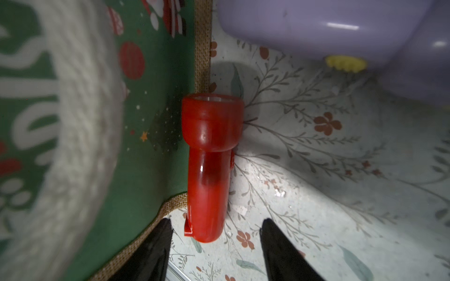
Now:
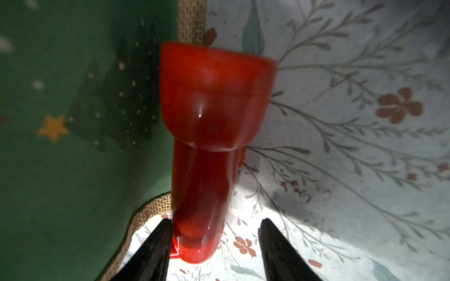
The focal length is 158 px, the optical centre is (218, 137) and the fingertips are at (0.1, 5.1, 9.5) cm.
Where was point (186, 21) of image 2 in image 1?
[199, 79]
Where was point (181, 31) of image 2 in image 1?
[197, 85]
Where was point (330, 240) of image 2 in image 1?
[306, 230]
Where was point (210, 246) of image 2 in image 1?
[215, 228]
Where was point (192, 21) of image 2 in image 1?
[202, 79]
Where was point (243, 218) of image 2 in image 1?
[241, 213]
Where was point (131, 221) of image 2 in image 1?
[162, 206]
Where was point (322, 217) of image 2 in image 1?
[297, 208]
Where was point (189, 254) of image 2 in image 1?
[199, 233]
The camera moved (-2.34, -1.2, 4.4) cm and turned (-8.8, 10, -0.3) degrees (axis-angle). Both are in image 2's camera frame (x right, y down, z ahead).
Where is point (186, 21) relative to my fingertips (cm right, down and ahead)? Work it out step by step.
Same point in image 1: (199, 79)
Lens distortion: small
Corrected for the turn = (199, 79) rotated by (8.8, -10, 0.3) degrees = (168, 46)
Parallax in y = 46 - 21 = 25 px
Pixels from centre = 46 - 137 = -91 px
Depth = (focal length · move down - pixels from centre · move ahead) / parallax = (158 · (-1.2) - (-91) · 4.4) / 25 = (-189.6 - (-400.4)) / 25 = 210.8 / 25 = 8.4 cm
Right of the camera ≈ -1.7 cm
Down from the camera ≈ -5.8 cm
From the fingertips = (right, down, depth) - fingertips = (-1.7, -5.8, 8.4) - (0.1, 5.1, 9.5) = (-1.8, -10.9, -1.1) cm
Between the fingers? no
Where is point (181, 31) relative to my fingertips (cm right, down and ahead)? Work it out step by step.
Same point in image 1: (197, 85)
Lens distortion: small
Corrected for the turn = (197, 85) rotated by (8.8, -10, 0.3) degrees = (166, 53)
Parallax in y = 53 - 31 = 22 px
Pixels from centre = 53 - 137 = -84 px
Depth = (focal length · move down - pixels from centre · move ahead) / parallax = (158 · (-1.2) - (-84) · 4.4) / 22 = (-189.6 - (-369.6)) / 22 = 180 / 22 = 8.2 cm
Right of the camera ≈ -1.9 cm
Down from the camera ≈ -5.1 cm
From the fingertips = (right, down, depth) - fingertips = (-1.9, -5.1, 8.2) - (0.1, 5.1, 9.5) = (-2.0, -10.2, -1.3) cm
Between the fingers? no
